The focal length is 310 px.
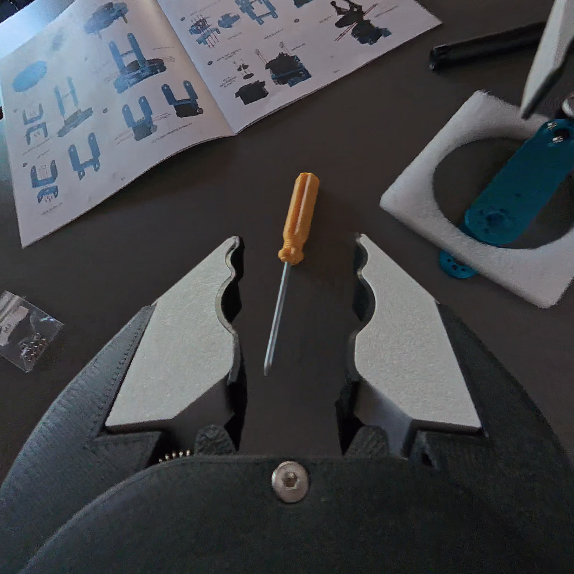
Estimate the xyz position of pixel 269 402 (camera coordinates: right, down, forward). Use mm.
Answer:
(-10, 70, 196)

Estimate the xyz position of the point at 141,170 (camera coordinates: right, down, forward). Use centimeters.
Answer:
(-12.3, -9.9, 26.1)

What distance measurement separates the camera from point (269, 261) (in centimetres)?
22.3

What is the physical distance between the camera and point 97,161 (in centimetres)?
28.0

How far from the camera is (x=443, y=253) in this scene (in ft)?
0.648

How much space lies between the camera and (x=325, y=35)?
27.7cm

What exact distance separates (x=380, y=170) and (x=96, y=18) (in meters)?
0.364

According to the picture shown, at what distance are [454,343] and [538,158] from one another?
0.141 metres

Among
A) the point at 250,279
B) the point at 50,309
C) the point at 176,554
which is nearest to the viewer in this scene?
the point at 176,554

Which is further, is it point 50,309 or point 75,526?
point 50,309

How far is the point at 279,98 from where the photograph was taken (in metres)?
0.264

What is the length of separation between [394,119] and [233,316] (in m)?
0.219

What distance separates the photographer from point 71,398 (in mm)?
71

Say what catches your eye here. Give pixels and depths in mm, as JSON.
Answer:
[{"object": "open picture booklet", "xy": [190, 64], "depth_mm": 298}, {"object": "screwdriver", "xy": [299, 212], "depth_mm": 214}, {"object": "foam", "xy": [430, 216], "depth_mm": 193}, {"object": "bracket", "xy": [522, 188], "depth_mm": 149}, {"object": "black cylinder", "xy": [486, 47], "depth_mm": 224}]

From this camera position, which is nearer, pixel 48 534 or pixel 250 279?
pixel 48 534

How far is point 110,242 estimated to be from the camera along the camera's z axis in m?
0.257

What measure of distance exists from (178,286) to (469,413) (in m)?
0.086

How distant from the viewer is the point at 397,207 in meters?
0.197
